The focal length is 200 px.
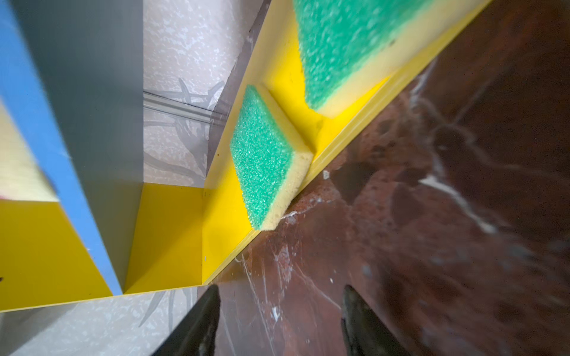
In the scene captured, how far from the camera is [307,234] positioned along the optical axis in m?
0.15

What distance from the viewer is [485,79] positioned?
0.07 meters

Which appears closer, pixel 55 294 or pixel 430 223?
pixel 430 223

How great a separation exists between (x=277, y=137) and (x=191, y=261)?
0.35m

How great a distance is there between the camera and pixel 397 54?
7.9cm

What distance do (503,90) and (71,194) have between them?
0.20 meters

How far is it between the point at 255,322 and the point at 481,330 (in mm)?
184

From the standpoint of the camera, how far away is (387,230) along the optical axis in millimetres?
96

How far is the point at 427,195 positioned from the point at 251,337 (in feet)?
0.69

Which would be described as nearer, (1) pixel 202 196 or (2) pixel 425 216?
(2) pixel 425 216

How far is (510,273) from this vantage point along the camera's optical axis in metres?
0.06

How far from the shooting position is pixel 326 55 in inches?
3.81

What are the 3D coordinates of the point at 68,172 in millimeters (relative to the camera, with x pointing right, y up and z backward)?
(-102, 3, -98)

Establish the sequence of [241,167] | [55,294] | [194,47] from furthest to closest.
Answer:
[194,47], [55,294], [241,167]

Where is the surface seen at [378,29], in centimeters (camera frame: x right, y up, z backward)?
(3.8, 5.2, -7.5)

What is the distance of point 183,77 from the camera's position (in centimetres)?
47.6

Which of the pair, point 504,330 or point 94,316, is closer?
point 504,330

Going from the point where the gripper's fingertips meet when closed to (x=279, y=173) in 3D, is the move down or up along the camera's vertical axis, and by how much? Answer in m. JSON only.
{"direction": "up", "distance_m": 0.054}

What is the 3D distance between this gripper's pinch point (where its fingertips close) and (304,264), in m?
0.06

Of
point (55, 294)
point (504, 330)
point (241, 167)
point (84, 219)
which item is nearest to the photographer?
point (504, 330)

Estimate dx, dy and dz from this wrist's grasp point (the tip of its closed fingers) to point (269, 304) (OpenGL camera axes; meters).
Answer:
(-0.007, -0.055, -0.088)

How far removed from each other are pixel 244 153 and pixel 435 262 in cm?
15.0

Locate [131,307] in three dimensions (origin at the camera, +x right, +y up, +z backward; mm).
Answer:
(-335, -274, -459)

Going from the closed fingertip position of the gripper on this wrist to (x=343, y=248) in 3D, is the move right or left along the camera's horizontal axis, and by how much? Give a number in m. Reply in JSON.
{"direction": "right", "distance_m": 0.040}

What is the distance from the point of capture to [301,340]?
5.49 inches

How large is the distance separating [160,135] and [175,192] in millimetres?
205

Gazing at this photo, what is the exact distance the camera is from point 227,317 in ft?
0.89
